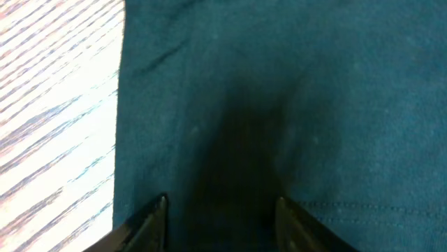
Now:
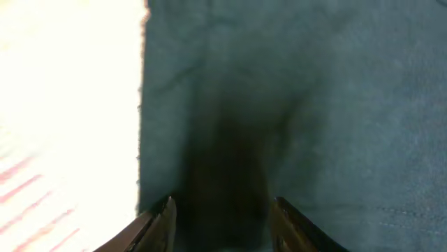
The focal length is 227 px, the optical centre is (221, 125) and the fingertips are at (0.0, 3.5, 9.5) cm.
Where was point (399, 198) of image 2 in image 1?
[411, 196]
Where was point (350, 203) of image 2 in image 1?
[355, 200]
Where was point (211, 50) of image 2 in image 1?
[198, 28]
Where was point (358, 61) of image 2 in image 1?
[366, 38]
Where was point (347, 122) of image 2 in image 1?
[352, 108]
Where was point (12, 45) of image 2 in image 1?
out of view
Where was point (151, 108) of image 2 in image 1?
[131, 90]
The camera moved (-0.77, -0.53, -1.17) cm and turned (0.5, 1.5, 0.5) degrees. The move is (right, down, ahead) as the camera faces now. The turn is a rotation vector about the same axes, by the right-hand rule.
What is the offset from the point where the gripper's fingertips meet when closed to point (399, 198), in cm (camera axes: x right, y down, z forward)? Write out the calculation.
In image 1: (411, 196)
Lens distortion: small
With the camera's turn undone = (411, 196) rotated by (-0.5, -1.5, -0.5) degrees = (402, 195)
Parallax in x = 402 - 399 = 3 px, too small to triangulate
Depth by eye ≈ 11.1 cm
Right of the camera = (x - centre x) * depth / focal length = (399 - 221) * 11.1 / 227 = 8.7 cm
Down from the camera = (y - centre y) * depth / focal length = (198 - 125) * 11.1 / 227 = 3.6 cm
From the fingertips = (right, down, depth) - fingertips = (8.7, 3.6, 11.1) - (0.0, 3.5, 9.5) = (8.7, 0.1, 1.6) cm
Between the fingers? no
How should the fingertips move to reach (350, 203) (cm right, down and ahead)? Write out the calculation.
In image 1: (355, 200)
Lens distortion: small
With the camera's turn undone = (355, 200) rotated by (-0.5, -1.5, -0.5) degrees = (348, 200)
Parallax in y = 200 - 203 = -3 px, too small to triangulate
Depth by eye ≈ 11.0 cm
Right of the camera = (x - centre x) * depth / focal length = (350 - 221) * 11.0 / 227 = 6.3 cm
Down from the camera = (y - centre y) * depth / focal length = (203 - 125) * 11.0 / 227 = 3.8 cm
From the fingertips = (right, down, depth) - fingertips = (6.3, 3.8, 11.0) - (0.0, 3.5, 9.5) = (6.3, 0.3, 1.5) cm
Between the fingers? no
